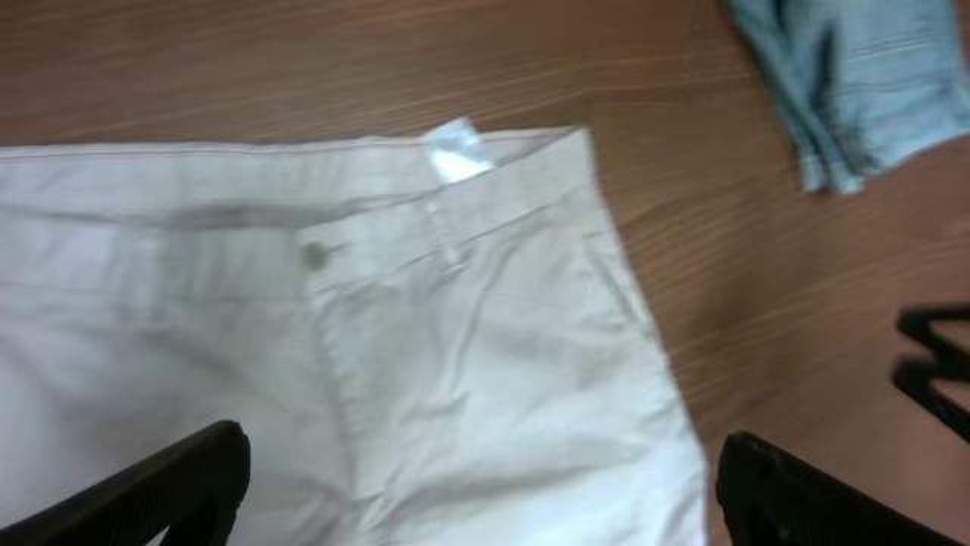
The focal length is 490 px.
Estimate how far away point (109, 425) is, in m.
0.28
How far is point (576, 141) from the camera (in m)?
0.38
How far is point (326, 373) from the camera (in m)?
0.32
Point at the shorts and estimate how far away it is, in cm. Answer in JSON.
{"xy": [297, 293], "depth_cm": 31.1}
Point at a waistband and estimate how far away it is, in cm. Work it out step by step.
Pixel: (140, 222)
Edges: (294, 145), (300, 298)
Apparent span = sqrt((300 - 294)^2 + (298 - 145)^2) = 153 px
True span: about 9.7 cm
Distance = focal length * true span / apparent span = 490 * 9.7 / 153 = 31.1 cm
